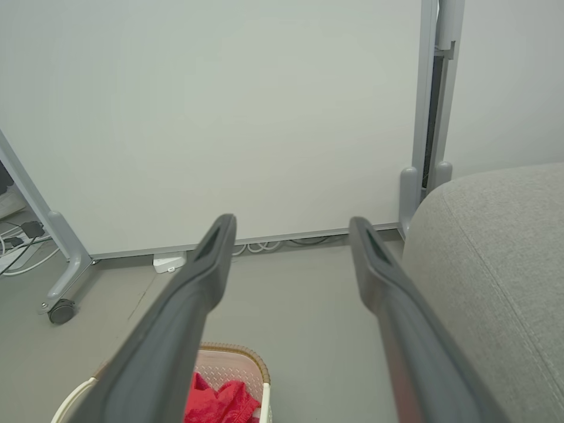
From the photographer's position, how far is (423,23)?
513mm

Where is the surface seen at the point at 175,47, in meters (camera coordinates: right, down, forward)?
(-0.209, -0.322, 0.564)

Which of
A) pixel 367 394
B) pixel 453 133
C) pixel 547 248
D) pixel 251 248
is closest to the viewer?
pixel 547 248

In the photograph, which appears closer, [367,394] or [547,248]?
[547,248]

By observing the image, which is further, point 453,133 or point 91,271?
point 91,271

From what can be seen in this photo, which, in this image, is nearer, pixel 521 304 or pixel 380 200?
pixel 521 304

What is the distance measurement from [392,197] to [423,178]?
8.9 centimetres

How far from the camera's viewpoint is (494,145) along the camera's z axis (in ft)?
2.09

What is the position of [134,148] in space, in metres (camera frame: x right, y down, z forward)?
(-0.347, -0.149, 0.687)

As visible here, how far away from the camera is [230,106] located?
62.1cm

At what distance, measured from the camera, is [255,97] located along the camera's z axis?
0.61 meters

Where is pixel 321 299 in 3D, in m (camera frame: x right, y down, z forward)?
(0.095, 0.215, 0.702)

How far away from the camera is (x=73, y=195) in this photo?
0.77m

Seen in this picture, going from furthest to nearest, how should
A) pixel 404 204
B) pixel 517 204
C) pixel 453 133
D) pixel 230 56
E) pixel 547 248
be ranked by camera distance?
1. pixel 404 204
2. pixel 453 133
3. pixel 230 56
4. pixel 517 204
5. pixel 547 248

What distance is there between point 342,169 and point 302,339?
0.40 metres

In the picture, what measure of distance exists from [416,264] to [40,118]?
0.84 metres

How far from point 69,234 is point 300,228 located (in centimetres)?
66.4

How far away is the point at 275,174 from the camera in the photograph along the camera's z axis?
70.6 centimetres

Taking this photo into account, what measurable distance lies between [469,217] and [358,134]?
353 mm

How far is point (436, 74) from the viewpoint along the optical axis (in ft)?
1.86

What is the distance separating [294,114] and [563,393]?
58.2 centimetres

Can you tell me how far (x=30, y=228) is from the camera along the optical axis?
116.7 cm

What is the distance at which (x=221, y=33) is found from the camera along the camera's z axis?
0.55 meters
